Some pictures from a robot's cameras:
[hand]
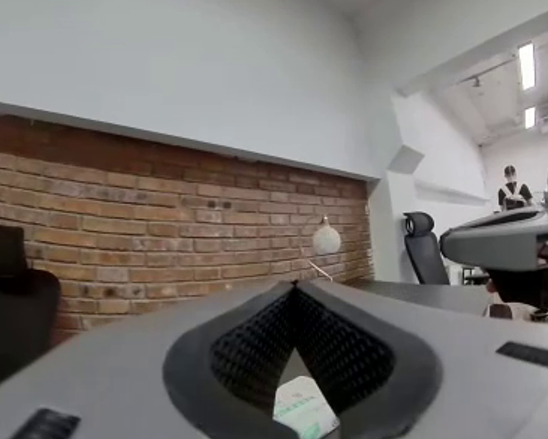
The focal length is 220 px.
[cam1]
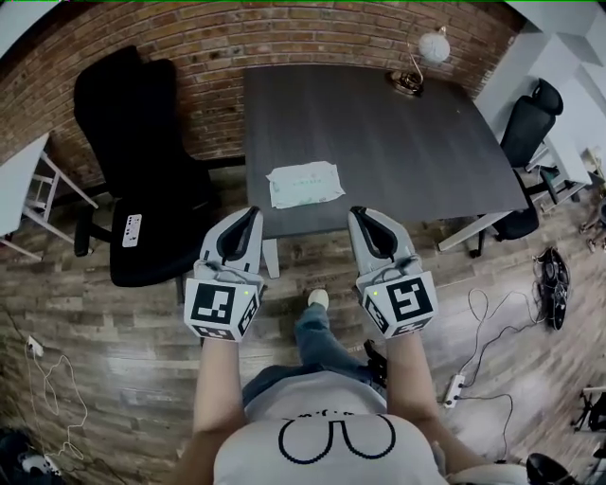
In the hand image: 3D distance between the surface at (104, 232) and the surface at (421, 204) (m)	2.6
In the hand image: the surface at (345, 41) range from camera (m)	1.5
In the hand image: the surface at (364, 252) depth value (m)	1.5
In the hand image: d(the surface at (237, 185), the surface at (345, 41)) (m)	1.7
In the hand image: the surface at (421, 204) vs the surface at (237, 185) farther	surface at (421, 204)
